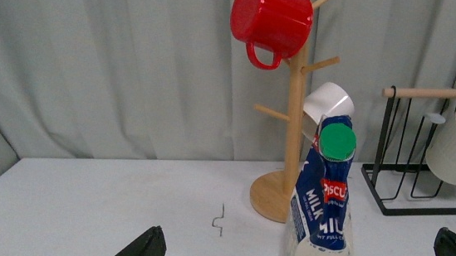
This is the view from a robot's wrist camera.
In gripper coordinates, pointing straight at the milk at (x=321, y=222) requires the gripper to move down.
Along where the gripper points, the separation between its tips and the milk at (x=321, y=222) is 0.123 m.
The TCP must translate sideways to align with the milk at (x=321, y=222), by 0.037 m to the right.
